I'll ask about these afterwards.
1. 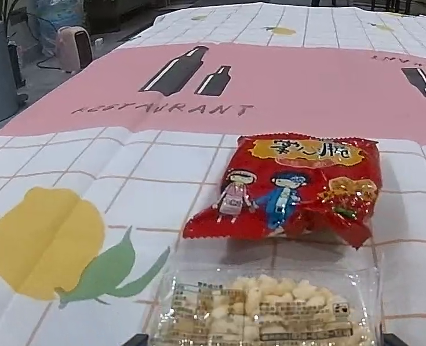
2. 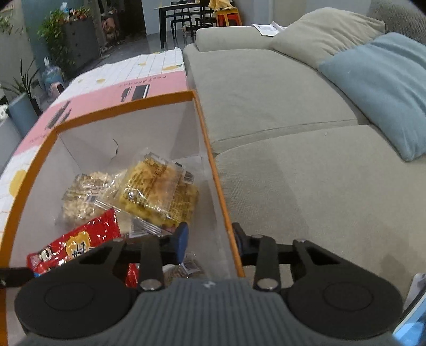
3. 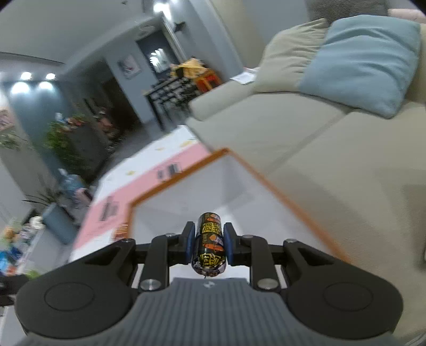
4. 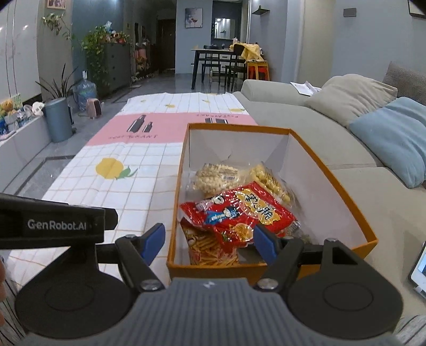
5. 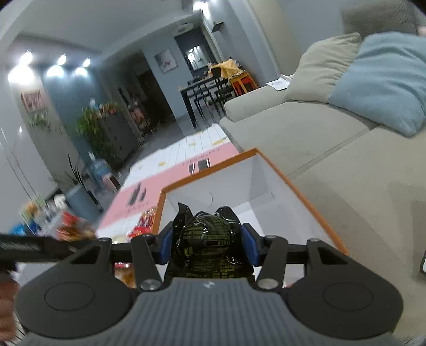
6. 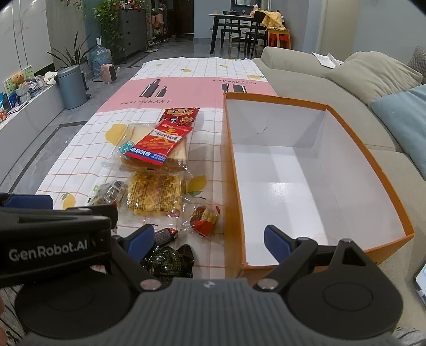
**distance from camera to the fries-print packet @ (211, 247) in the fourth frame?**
9 inches

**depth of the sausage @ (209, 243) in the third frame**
4 inches

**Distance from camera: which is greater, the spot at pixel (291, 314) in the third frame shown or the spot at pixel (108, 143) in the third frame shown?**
The spot at pixel (108, 143) in the third frame shown

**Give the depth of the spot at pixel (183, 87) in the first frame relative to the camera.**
17 inches

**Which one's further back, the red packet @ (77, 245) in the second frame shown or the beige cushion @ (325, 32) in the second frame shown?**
The beige cushion

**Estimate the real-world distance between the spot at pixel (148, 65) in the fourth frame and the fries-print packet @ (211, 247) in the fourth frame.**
219 inches

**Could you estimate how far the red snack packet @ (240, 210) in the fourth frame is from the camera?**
10 inches

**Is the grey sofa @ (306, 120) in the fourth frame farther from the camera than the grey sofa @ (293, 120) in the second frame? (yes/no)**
Yes

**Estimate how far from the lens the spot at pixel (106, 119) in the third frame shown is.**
187 inches

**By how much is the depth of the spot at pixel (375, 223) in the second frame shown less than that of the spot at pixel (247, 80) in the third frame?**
36 inches

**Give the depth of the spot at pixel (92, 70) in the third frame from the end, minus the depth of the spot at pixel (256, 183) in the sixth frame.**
80 inches

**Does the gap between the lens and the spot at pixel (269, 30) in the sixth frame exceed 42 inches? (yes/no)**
Yes

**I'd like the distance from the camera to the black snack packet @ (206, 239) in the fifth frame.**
5 inches

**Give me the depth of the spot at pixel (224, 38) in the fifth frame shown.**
121 inches

